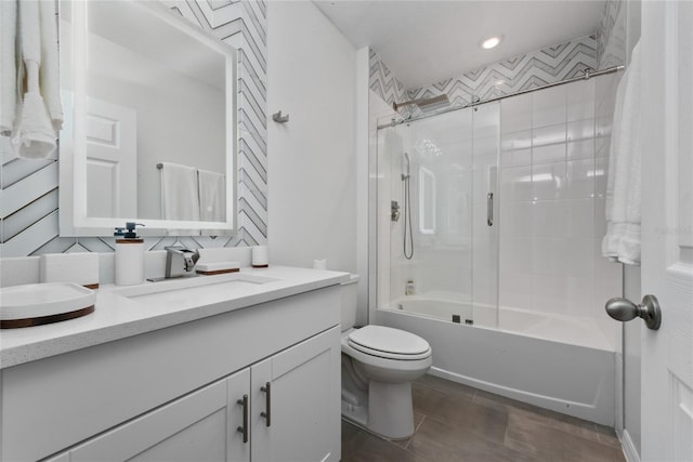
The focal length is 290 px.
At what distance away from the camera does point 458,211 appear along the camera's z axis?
7.47ft

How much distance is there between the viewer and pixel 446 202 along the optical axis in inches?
91.7

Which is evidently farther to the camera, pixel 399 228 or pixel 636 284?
pixel 399 228

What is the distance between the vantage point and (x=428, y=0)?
1846 mm

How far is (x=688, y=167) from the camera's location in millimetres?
410

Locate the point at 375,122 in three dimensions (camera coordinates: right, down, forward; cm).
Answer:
(23, -88, 235)

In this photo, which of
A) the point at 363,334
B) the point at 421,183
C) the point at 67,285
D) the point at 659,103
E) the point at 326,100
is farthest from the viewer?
the point at 421,183

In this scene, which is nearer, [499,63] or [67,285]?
[67,285]

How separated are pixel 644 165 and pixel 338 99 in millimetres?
1870

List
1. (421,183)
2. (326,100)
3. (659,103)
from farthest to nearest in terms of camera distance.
1. (421,183)
2. (326,100)
3. (659,103)

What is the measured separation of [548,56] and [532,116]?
0.50 meters

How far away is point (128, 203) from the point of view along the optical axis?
1.08 meters

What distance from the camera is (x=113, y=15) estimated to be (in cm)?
106

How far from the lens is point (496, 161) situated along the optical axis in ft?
7.13

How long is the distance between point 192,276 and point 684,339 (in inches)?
50.9

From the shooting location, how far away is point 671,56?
0.46m

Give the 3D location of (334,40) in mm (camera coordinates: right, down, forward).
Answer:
(-89, -1358, 2066)

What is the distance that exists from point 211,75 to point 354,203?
50.1 inches

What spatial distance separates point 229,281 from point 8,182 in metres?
0.70

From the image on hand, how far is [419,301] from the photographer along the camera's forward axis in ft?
7.79

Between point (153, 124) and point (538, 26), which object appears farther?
point (538, 26)

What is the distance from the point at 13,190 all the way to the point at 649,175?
1.54 meters

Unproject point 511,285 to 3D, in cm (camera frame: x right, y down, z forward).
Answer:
(142, 47, 249)
